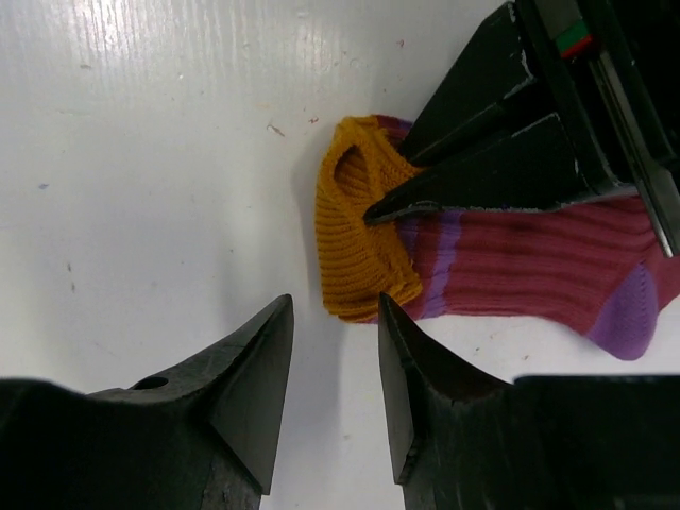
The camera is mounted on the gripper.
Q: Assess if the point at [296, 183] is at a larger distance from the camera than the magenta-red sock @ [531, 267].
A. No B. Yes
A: A
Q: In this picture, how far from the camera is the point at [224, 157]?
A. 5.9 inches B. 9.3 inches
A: A
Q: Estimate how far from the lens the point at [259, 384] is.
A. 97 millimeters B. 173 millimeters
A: A
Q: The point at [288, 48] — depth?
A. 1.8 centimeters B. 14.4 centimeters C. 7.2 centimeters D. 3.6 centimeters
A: B
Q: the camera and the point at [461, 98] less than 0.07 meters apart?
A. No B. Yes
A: A
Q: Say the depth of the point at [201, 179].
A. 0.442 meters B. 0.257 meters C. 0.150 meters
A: C
